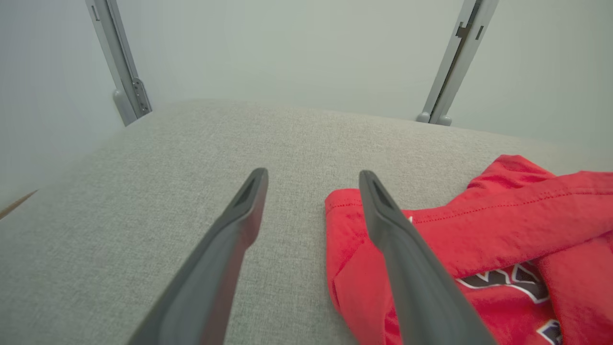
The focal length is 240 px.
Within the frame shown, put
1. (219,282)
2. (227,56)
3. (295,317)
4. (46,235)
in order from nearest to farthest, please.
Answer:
(219,282) < (295,317) < (46,235) < (227,56)

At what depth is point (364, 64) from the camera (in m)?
0.685

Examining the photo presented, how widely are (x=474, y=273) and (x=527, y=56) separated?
0.768 metres

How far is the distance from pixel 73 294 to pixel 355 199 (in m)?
0.218

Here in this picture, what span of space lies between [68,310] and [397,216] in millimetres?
215

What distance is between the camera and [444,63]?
0.661 meters

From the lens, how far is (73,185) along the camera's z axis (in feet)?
0.770

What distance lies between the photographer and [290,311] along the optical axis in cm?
15.3

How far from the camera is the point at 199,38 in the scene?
0.687 meters

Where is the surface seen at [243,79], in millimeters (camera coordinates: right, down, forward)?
(-204, -276, 749)

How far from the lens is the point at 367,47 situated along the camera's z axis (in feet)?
2.153

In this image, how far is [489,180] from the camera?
9.24 inches

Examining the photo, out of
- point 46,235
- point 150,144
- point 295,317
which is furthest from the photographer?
point 150,144

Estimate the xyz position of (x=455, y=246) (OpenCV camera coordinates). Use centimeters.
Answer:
(10.4, 5.7, 16.1)

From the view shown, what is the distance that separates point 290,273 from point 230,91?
729 mm

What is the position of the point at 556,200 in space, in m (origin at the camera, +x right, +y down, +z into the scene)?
(0.186, 0.026, 0.165)

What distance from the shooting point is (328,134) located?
1.064 ft

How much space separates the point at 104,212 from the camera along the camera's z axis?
20.5cm

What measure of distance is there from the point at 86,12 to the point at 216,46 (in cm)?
31.0

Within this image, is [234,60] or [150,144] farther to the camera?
[234,60]

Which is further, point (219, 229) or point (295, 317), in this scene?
point (295, 317)

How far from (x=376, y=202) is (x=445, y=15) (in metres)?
0.727

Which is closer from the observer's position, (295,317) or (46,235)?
(295,317)
